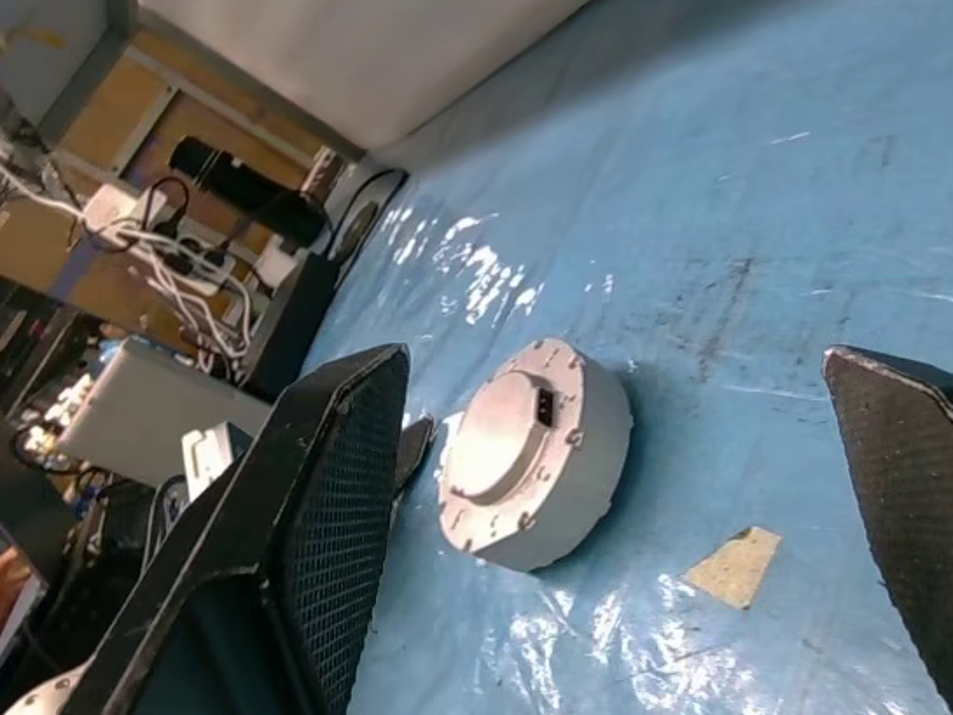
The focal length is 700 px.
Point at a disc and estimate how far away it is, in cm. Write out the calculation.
Position in the image: (527, 451)
Edge pixels: (495, 563), (574, 348)
Size in pixels = sqrt((574 - 495)^2 + (563 - 348)^2) = 229 px
Real size: about 8.8 cm
Distance from the camera = focal length * real size / size in pixels = 700 * 8.8 / 229 = 26.9 cm
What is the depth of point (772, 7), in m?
0.372
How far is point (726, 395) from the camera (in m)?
0.251
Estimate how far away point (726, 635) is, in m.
0.201
